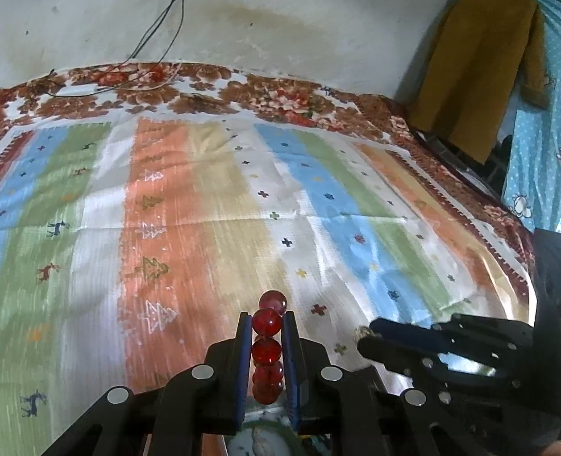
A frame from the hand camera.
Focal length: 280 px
Question: Is the point at (255,213) or is the point at (369,157) the farther one from the camera?
Answer: The point at (369,157)

Question: ok so the point at (434,185) and the point at (75,197), which one is further away from the camera in this shot
Answer: The point at (434,185)

Question: For this image, determine the depth of the point at (222,110).
Answer: Approx. 757 mm

Question: Measure the point at (222,110) to the point at (369,157), straight line.
Answer: Approx. 473 mm

Question: Let me know the depth of the point at (95,182).
Answer: Approx. 387 mm

Question: Estimate how far from the lens the point at (371,76) is.
Answer: Approx. 1166 mm

